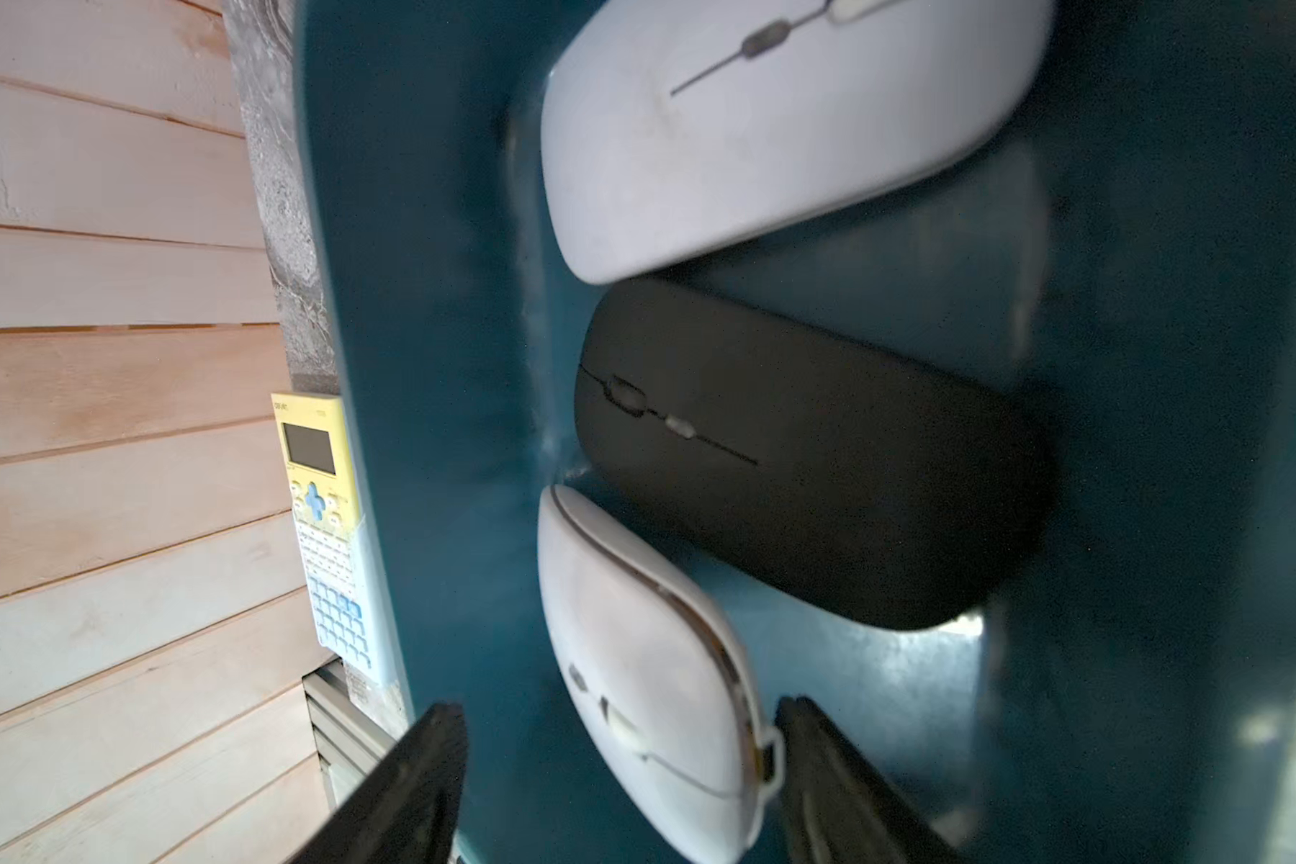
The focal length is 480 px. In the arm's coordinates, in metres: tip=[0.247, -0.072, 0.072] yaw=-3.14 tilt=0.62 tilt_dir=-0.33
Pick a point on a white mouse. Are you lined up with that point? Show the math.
White mouse: pixel (644, 673)
Spot straight below the gripper: (647, 681)
Error right in the image ≈ -0.002 m
Error up in the image ≈ 0.001 m
Image right, in the arm's axes = (cos(yaw), sin(yaw)) = (cos(-3.14), sin(-3.14)) = (-1.000, -0.002)
Image up, in the arm's axes = (-sin(yaw), cos(yaw)) = (0.002, -1.000)
Move = error right · image right + error up · image up = -0.002 · (-1.000, -0.002) + 0.001 · (0.002, -1.000) = (0.002, -0.001) m
New position = tip + move = (0.247, -0.072) + (0.002, -0.001) = (0.249, -0.073) m
Length of the move = √(0.002² + (-0.001)²) = 0.002 m
Lined up (within 0.02 m)? 0.002 < 0.02, so yes
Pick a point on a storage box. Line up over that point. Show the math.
Storage box: pixel (428, 300)
Spot straight below the gripper: (647, 681)
Error right in the image ≈ -0.087 m
Error up in the image ≈ 0.073 m
Image right, in the arm's axes = (cos(yaw), sin(yaw)) = (cos(-3.14), sin(-3.14)) = (-1.000, -0.002)
Image up, in the arm's axes = (-sin(yaw), cos(yaw)) = (0.002, -1.000)
Move = error right · image right + error up · image up = -0.087 · (-1.000, -0.002) + 0.073 · (0.002, -1.000) = (0.087, -0.073) m
New position = tip + move = (0.247, -0.072) + (0.087, -0.073) = (0.334, -0.145) m
Length of the move = √(0.087² + (-0.073)²) = 0.114 m
Lined up before moving (within 0.02 m)? 0.114 ≥ 0.02, so no
